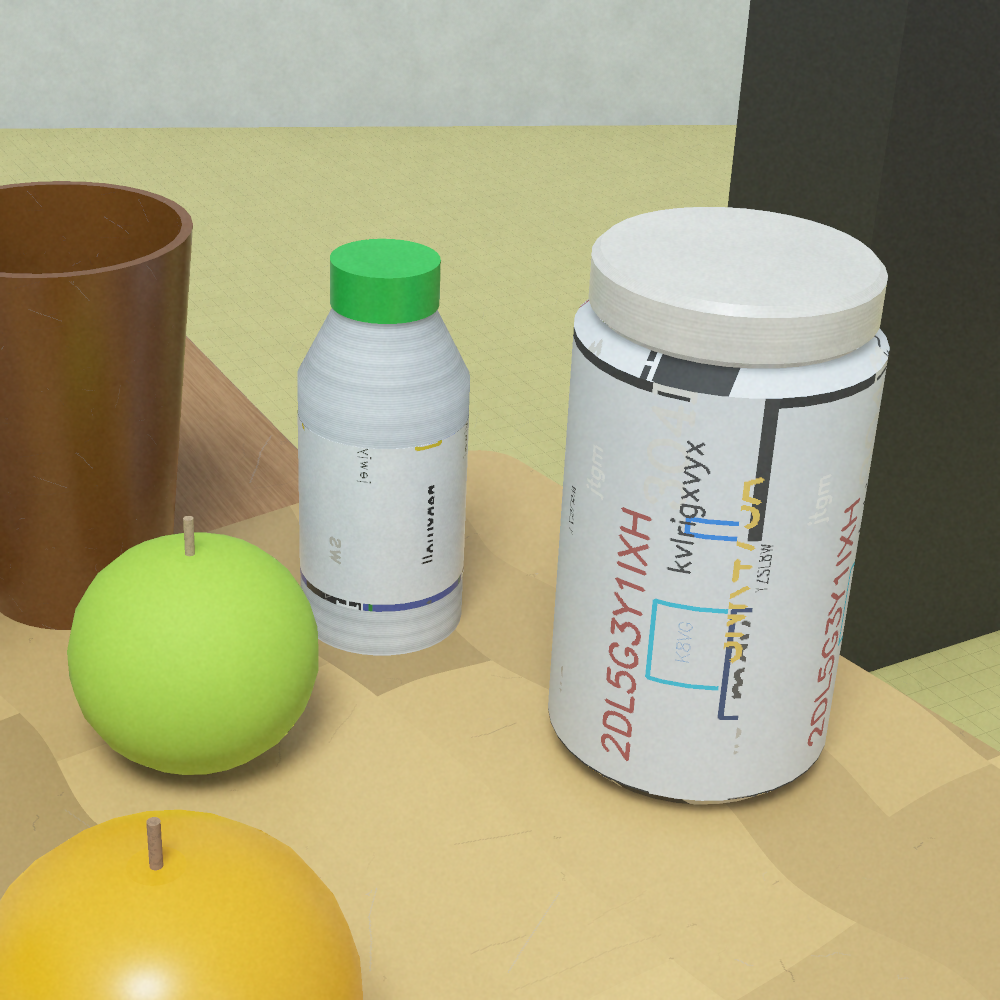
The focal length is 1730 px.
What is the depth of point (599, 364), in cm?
40.0
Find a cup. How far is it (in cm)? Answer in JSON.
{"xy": [86, 384], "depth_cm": 46.1}
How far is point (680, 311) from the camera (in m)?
0.382
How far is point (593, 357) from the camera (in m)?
0.402
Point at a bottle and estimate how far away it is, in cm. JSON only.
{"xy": [383, 455], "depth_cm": 46.9}
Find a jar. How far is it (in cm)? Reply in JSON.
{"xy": [713, 497], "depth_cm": 39.7}
